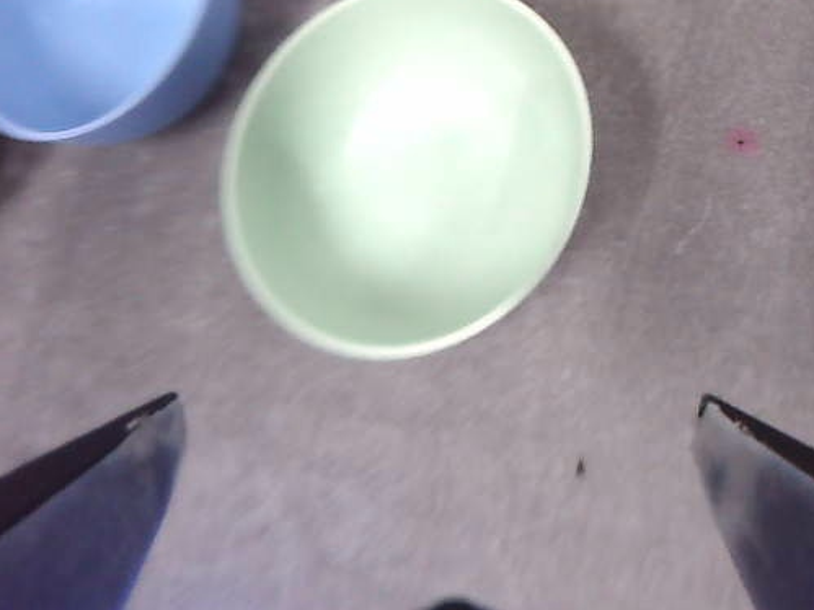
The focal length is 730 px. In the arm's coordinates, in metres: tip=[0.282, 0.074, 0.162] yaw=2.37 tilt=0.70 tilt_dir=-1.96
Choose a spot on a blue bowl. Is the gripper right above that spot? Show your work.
Blue bowl: pixel (98, 8)
Where the gripper would land: (559, 445)
Error right in the image ≈ -0.222 m
Error up in the image ≈ 0.212 m
Image right, in the arm's axes = (cos(yaw), sin(yaw)) = (cos(2.37), sin(2.37)) = (-0.717, 0.697)
Image up, in the arm's axes = (-sin(yaw), cos(yaw)) = (-0.697, -0.717)
Move = error right · image right + error up · image up = -0.222 · (-0.717, 0.697) + 0.212 · (-0.697, -0.717) = (0.011, -0.307) m
Goal = tip + move = (0.282, 0.074) + (0.011, -0.307) = (0.293, -0.233) m
Length of the move = √(0.011² + (-0.307)²) = 0.307 m
Lined up (within 0.02 m)? 0.307 ≥ 0.02, so no
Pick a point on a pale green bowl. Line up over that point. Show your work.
Pale green bowl: pixel (407, 160)
Where the gripper would land: (559, 445)
Error right in the image ≈ -0.059 m
Error up in the image ≈ 0.115 m
Image right, in the arm's axes = (cos(yaw), sin(yaw)) = (cos(2.37), sin(2.37)) = (-0.717, 0.697)
Image up, in the arm's axes = (-sin(yaw), cos(yaw)) = (-0.697, -0.717)
Move = error right · image right + error up · image up = -0.059 · (-0.717, 0.697) + 0.115 · (-0.697, -0.717) = (-0.038, -0.124) m
Goal = tip + move = (0.282, 0.074) + (-0.038, -0.124) = (0.244, -0.050) m
Length of the move = √((-0.038)² + (-0.124)²) = 0.130 m
Already lined up (within 0.02 m)? 0.130 ≥ 0.02, so no
